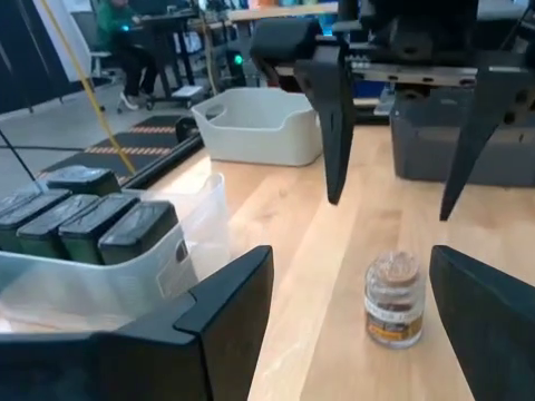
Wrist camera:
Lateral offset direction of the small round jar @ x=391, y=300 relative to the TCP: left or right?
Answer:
It's right for the small round jar @ x=391, y=300.
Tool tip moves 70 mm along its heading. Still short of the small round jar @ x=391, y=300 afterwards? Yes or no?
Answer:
yes
